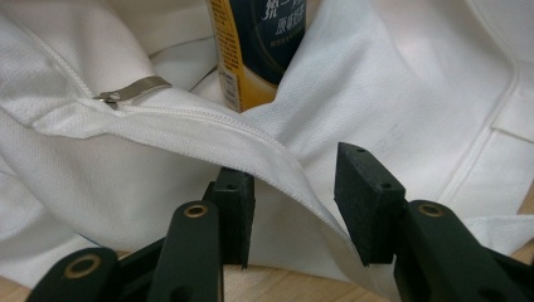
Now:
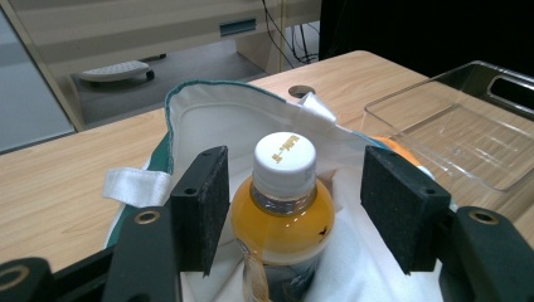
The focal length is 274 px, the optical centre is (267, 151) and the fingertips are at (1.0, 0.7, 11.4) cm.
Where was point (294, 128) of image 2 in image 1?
out of view
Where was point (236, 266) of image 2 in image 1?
[212, 69]
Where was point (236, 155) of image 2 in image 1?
out of view
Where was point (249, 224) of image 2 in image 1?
out of view
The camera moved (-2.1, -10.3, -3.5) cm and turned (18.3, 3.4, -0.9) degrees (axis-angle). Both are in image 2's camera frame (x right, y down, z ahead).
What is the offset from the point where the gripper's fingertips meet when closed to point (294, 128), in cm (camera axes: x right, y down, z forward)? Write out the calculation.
Same point in image 1: out of view, so can't triangulate
Depth ≈ 20.4 cm
Right of the camera = (x - centre x) · depth / focal length = (294 - 267) · 20.4 / 274 = 2.0 cm
Down from the camera = (y - centre y) · depth / focal length = (128 - 151) · 20.4 / 274 = -1.7 cm
Offset = (right, down, depth) - fingertips = (2.0, -1.7, 20.4) - (1.0, 0.7, 11.4) = (1.0, -2.4, 9.0) cm
Between the fingers? no
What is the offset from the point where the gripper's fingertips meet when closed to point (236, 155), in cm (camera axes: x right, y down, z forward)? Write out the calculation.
Same point in image 1: out of view, so can't triangulate
Depth ≈ 22.9 cm
Right of the camera = (x - centre x) · depth / focal length = (236 - 267) · 22.9 / 274 = -2.6 cm
Down from the camera = (y - centre y) · depth / focal length = (155 - 151) · 22.9 / 274 = 0.3 cm
Offset = (right, down, depth) - fingertips = (-2.6, 0.3, 22.9) - (1.0, 0.7, 11.4) = (-3.6, -0.4, 11.5) cm
Between the fingers? no
